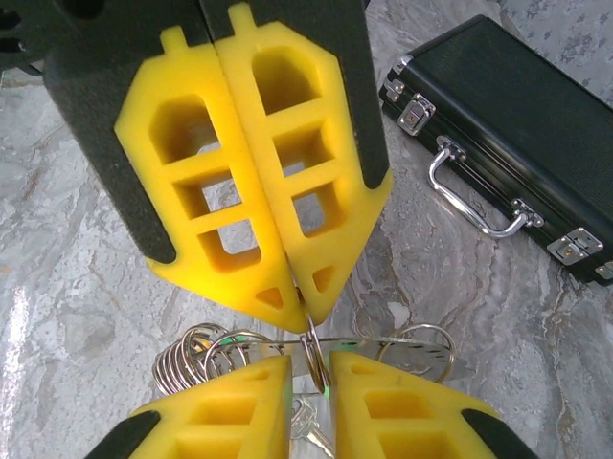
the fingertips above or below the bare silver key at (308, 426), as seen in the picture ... Above.
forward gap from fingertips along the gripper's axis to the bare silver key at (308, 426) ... 9 cm.
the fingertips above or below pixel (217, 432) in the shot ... Above.
